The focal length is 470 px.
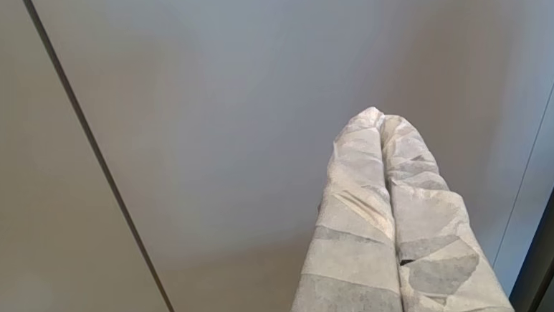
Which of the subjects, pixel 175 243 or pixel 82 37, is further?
pixel 175 243

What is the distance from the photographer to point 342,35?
0.371m

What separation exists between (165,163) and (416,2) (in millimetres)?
250

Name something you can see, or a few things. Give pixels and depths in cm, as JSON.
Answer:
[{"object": "cabinet door", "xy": [237, 69], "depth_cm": 37.3}]

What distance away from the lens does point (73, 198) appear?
41.9 centimetres

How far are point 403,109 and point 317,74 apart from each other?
98 mm

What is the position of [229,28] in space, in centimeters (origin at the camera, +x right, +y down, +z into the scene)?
(-3.3, -9.4, 34.9)

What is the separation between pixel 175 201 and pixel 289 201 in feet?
0.366

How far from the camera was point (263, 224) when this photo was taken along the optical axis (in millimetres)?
496

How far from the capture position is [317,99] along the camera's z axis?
16.02 inches

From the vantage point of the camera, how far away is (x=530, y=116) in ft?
1.667

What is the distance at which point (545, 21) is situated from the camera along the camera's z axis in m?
0.413

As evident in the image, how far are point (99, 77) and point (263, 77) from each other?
0.393ft

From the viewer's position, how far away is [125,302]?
524mm

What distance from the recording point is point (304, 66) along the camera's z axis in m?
0.384

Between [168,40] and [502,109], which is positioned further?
[502,109]

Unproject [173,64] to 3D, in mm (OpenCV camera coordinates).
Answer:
(-75, -68, 360)
